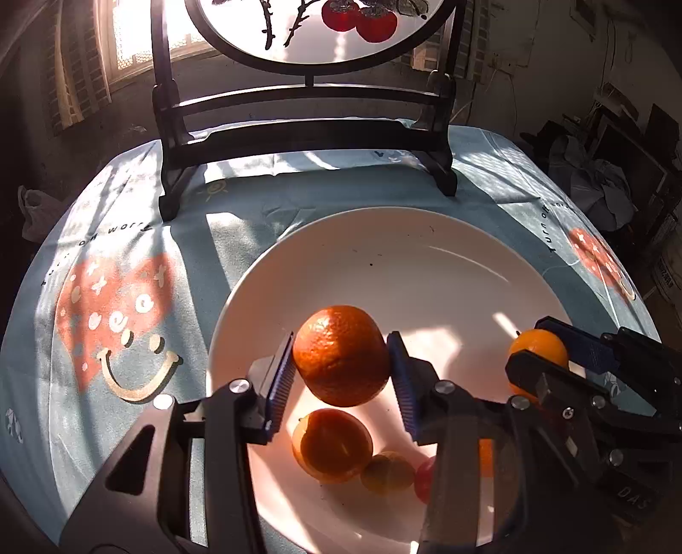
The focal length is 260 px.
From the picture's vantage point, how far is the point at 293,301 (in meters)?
0.174

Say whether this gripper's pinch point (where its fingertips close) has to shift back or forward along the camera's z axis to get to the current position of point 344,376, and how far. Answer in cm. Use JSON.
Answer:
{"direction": "back", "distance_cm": 3.8}

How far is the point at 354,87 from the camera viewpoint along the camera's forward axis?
248 mm

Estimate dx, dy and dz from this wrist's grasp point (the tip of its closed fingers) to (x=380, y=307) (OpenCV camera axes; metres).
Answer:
(0.028, -0.009, 0.055)

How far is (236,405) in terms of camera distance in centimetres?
6.8

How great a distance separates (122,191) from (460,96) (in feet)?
3.541

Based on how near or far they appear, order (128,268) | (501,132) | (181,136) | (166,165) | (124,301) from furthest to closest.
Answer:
(501,132) > (181,136) > (166,165) > (128,268) > (124,301)

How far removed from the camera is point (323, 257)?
19.4 cm

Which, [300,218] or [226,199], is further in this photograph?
[226,199]

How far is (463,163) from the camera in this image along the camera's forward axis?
35.9 cm

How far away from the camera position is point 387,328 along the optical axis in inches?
6.86

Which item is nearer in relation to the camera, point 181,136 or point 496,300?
point 496,300

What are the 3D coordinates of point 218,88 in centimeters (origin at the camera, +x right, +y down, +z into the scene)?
(-40.1, -59.6, 63.8)

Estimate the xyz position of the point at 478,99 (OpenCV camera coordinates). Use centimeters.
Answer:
(55.0, -68.2, 77.8)

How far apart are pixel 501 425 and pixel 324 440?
0.072m

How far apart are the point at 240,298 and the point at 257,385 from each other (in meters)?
0.080

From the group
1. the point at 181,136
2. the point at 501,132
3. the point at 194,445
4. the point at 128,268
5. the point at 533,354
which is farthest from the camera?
the point at 501,132

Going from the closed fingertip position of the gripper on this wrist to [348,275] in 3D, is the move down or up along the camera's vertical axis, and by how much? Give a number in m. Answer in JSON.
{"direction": "up", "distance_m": 0.031}

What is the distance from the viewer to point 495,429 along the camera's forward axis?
0.192ft

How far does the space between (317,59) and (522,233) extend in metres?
0.307

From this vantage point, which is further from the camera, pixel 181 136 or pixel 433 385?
pixel 181 136

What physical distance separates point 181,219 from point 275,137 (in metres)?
0.145

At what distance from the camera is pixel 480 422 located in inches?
2.43

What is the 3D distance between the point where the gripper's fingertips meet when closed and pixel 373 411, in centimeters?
5.2

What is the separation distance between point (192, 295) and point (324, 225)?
116mm

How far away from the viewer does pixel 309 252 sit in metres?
0.188

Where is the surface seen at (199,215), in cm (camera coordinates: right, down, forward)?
(-14.4, -5.5, 23.5)
